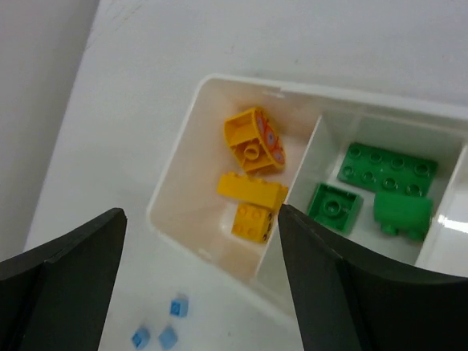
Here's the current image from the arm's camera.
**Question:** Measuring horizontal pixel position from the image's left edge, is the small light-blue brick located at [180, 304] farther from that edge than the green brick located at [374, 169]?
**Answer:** no

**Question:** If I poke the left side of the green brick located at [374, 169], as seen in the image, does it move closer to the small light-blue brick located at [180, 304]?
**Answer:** no

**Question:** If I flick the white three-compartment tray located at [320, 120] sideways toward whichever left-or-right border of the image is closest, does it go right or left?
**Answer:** right

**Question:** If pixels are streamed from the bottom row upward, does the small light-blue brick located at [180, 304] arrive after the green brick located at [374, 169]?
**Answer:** no

